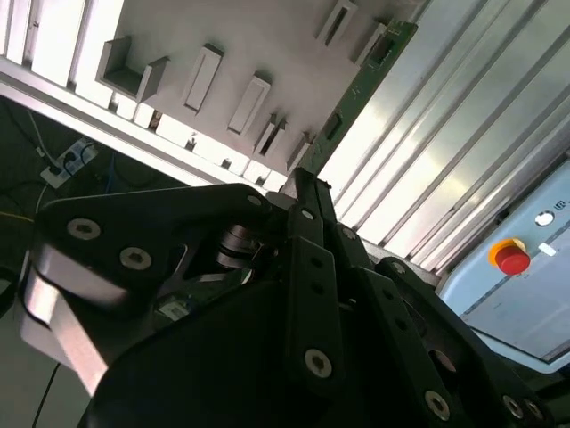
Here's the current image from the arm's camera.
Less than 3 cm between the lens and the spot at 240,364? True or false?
False.
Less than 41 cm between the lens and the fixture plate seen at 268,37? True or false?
True.
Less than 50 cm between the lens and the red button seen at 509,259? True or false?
True.
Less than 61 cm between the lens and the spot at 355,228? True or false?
True.
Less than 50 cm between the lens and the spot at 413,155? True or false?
True.
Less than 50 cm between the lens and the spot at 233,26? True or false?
True.
